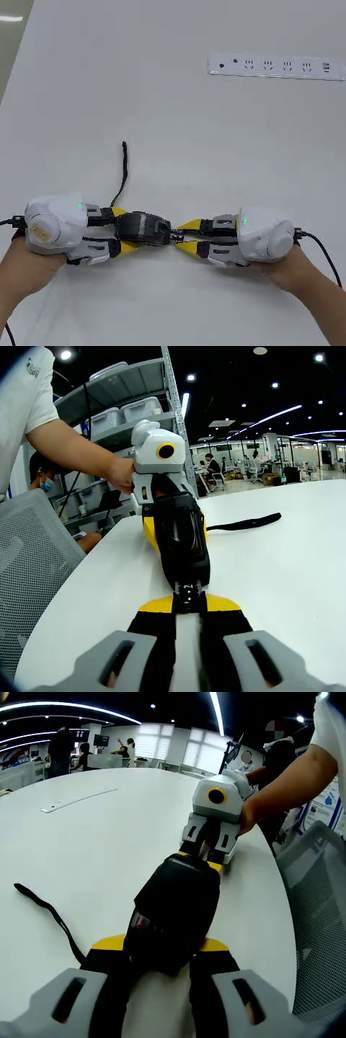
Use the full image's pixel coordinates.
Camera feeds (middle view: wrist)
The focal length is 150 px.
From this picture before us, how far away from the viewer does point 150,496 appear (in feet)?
0.706

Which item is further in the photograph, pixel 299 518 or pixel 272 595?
pixel 299 518

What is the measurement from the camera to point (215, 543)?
0.673 feet

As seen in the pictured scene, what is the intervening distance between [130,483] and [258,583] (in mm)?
243

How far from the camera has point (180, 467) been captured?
0.235 meters

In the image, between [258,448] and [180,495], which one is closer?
[180,495]

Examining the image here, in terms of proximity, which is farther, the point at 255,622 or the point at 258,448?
the point at 258,448

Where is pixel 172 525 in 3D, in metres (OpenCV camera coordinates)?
(-0.001, 0.006, 0.131)

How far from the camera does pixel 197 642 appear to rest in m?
0.079

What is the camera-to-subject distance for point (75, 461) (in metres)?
0.265

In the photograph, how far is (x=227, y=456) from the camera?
17.198ft

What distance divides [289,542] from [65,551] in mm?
377

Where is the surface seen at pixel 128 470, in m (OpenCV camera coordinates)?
(-0.082, -0.088, 0.259)

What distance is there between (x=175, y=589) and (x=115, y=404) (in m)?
1.802

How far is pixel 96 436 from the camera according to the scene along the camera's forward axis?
832mm

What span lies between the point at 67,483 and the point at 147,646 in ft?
6.604

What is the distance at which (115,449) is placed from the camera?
1.303 m

